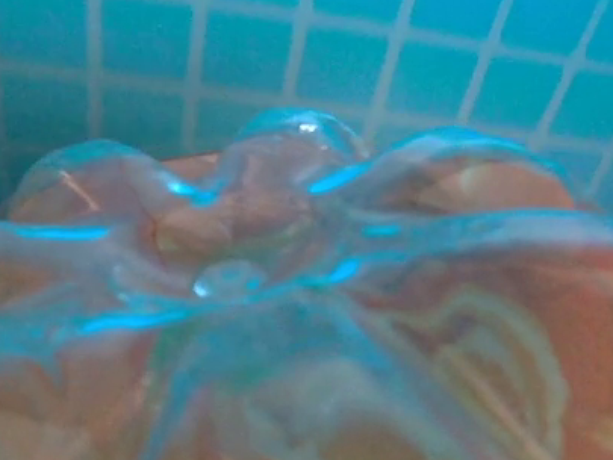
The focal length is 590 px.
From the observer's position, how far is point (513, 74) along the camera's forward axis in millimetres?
242

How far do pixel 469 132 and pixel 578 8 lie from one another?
6.1 cm

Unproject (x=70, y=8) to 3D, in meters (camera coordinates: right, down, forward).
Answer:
(-0.085, -0.080, 0.208)

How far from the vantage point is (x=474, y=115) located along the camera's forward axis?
0.827 ft

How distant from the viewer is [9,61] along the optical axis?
0.216 metres

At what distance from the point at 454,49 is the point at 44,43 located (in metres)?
0.157

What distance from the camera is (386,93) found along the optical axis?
0.242 metres

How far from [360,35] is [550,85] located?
0.084 metres

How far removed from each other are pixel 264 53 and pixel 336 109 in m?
0.038

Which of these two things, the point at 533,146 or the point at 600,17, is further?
the point at 533,146

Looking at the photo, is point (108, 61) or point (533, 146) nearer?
point (108, 61)

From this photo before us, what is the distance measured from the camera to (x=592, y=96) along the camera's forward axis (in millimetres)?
252

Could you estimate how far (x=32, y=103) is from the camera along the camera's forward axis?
0.746 feet

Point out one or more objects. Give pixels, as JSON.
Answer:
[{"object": "orange bottle", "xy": [283, 372]}]

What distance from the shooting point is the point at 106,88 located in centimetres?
22.7

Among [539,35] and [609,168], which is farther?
[609,168]

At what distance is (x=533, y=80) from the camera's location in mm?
245

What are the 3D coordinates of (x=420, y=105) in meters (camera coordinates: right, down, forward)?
(0.047, -0.052, 0.246)
